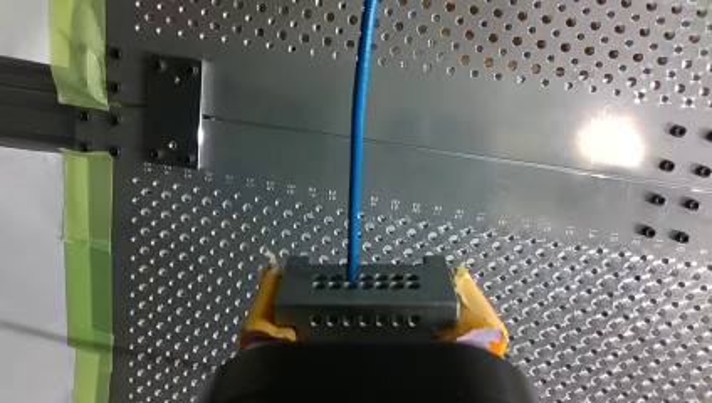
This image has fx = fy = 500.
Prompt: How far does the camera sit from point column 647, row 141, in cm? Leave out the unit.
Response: 43.7

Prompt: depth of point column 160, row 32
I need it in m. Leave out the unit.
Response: 0.452

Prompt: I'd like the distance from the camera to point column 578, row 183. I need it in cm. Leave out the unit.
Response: 45.1

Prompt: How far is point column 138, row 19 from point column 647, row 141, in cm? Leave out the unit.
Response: 45.7

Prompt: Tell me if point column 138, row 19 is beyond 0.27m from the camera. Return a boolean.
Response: True

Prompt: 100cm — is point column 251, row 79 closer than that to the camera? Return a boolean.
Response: True

